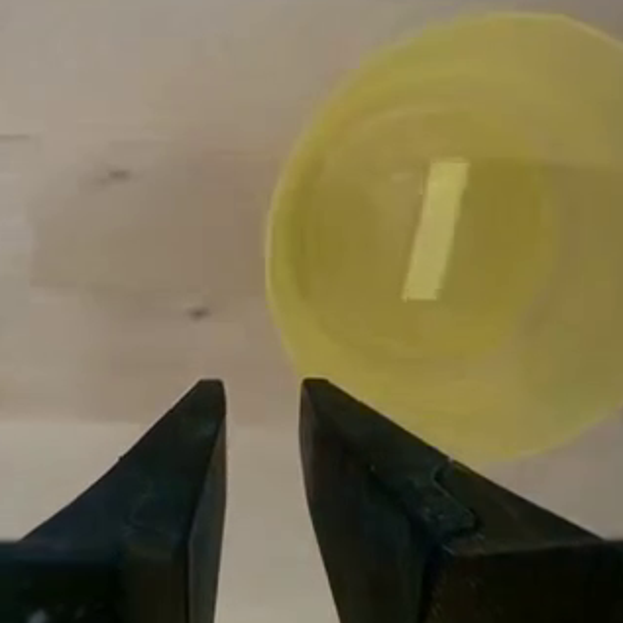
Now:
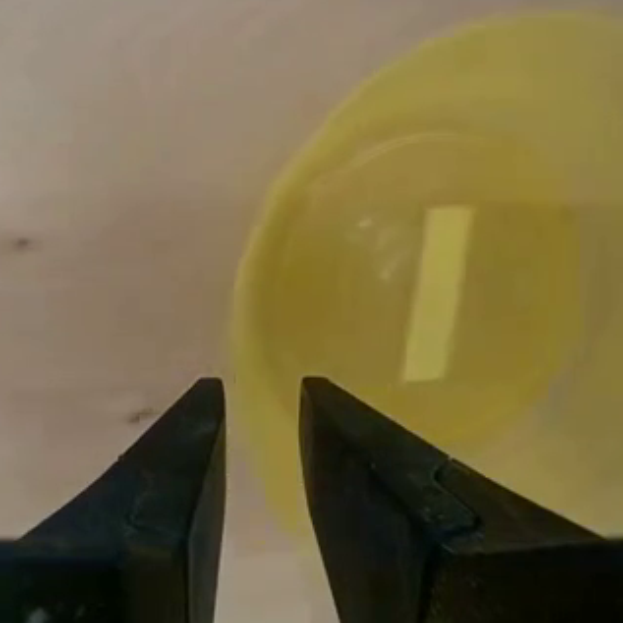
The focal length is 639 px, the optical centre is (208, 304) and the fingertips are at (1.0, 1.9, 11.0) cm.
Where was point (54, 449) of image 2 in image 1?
[134, 335]
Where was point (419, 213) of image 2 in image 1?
[424, 164]
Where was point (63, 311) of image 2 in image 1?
[145, 229]
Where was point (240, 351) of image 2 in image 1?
[276, 274]
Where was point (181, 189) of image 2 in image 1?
[236, 140]
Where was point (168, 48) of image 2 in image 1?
[230, 33]
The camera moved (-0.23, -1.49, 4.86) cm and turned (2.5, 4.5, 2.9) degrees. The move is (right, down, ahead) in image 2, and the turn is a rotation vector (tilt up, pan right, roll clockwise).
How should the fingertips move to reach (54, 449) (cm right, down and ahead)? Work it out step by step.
In image 1: (134, 335)
Lens distortion: small
With the camera's turn undone = (134, 335) rotated by (-2.5, -4.5, -2.9) degrees = (85, 369)
Parallax in y = 369 - 449 = -80 px
Pixels from centre = 369 - 304 = 65 px
Depth = (focal length * move down - pixels from centre * move ahead) / parallax = (639 * (-1.49) - 65 * 4.86) / (-80) = (-952.11 - 315.9) / (-80) = -1268.01 / (-80) = 15.9 cm
Right of the camera = (x - centre x) * depth / focal length = (54 - 208) * 15.9 / 639 = -3.8 cm
Down from the camera = (y - centre y) * depth / focal length = (449 - 304) * 15.9 / 639 = 3.6 cm
From the fingertips = (right, down, depth) - fingertips = (-3.8, 3.6, 15.9) - (1.0, 1.9, 11.0) = (-4.8, 1.7, 4.9) cm
Is that point where the fingertips would close? no
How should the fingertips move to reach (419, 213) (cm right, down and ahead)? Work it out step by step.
In image 1: (424, 164)
Lens distortion: small
With the camera's turn undone = (424, 164) rotated by (-2.5, -4.5, -2.9) degrees = (361, 187)
Parallax in x = 361 - 419 = -58 px
Pixels from centre = 361 - 208 = 153 px
Depth = (focal length * move right - pixels from centre * move ahead) / parallax = (639 * (-0.23) - 153 * 4.86) / (-58) = (-146.97 - 743.58) / (-58) = -890.55 / (-58) = 15.4 cm
Right of the camera = (x - centre x) * depth / focal length = (419 - 208) * 15.4 / 639 = 5.1 cm
Down from the camera = (y - centre y) * depth / focal length = (213 - 304) * 15.4 / 639 = -2.2 cm
From the fingertips = (right, down, depth) - fingertips = (5.1, -2.2, 15.4) - (1.0, 1.9, 11.0) = (4.1, -4.1, 4.4) cm
Is that point where the fingertips would close? no
